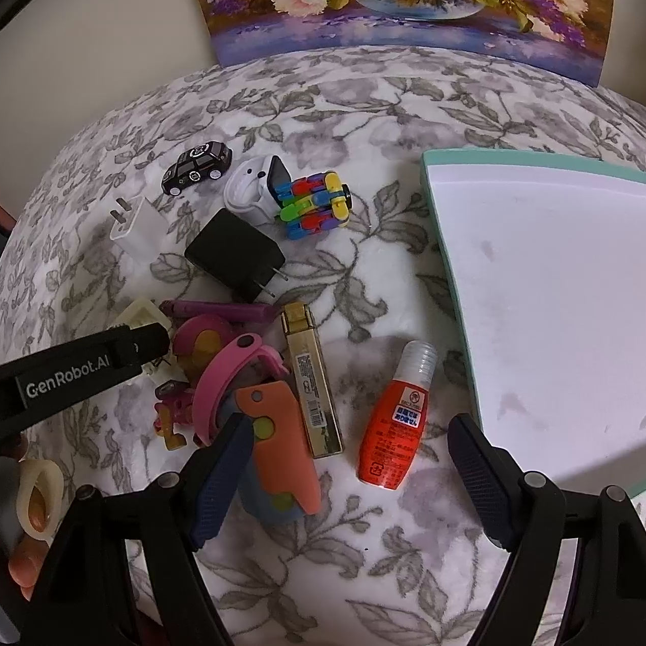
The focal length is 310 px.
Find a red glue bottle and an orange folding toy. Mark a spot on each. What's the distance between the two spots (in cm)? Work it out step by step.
Red glue bottle: at (394, 422), depth ~ 13.9 cm
Orange folding toy: at (278, 443), depth ~ 13.5 cm
Gap across the image ~ 5.4 cm
Depth gap = 13.9 - 13.5 = 0.4 cm
Total distance = sqrt(gap across the image**2 + depth gap**2) = sqrt(5.4**2 + 0.4**2) = 5.4 cm
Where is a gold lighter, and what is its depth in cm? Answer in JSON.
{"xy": [311, 383], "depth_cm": 14.9}
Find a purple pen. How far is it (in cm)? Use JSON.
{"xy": [217, 309], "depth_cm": 17.5}
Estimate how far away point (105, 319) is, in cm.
20.4
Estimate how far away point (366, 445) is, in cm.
14.0
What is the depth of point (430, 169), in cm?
18.4
